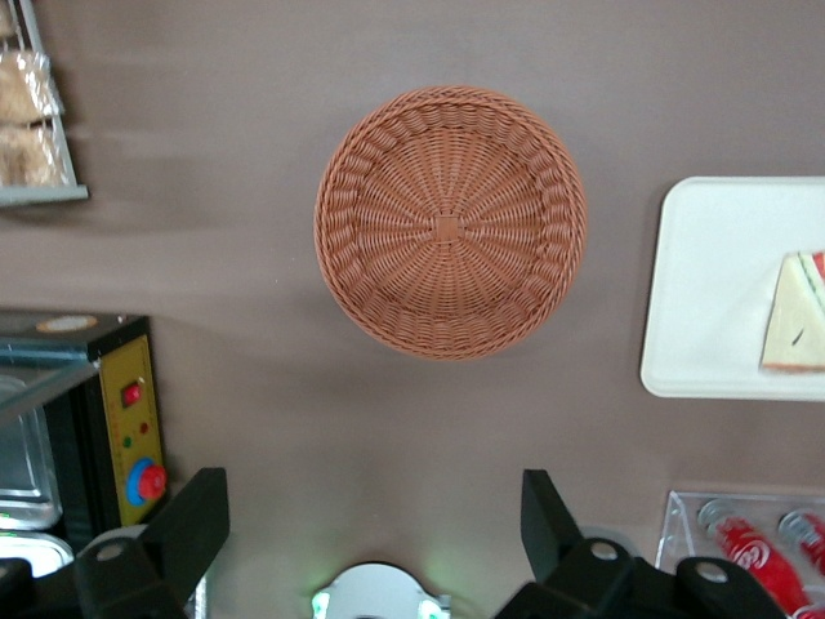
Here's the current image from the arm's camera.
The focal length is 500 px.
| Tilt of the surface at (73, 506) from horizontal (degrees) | 10° |
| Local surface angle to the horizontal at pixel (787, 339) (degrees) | 1° |
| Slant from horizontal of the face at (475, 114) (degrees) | 64° |
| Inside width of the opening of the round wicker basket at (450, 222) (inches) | 10.8 in |
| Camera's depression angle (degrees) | 75° |
